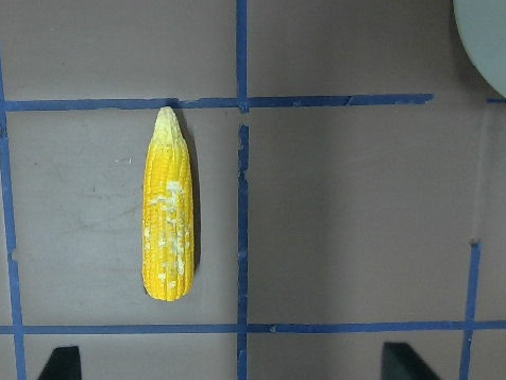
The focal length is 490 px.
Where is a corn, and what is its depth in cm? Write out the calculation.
Location: (168, 188)
Edge pixels: (168, 108), (168, 300)
Apparent span = 300 - 108 = 192 px
Actual span: about 18.7 cm
Distance from the camera = focal length * actual span / apparent span = 490 * 18.7 / 192 = 47.7 cm
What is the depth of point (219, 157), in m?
0.492
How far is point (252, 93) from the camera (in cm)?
47.9
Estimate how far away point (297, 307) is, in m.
0.521
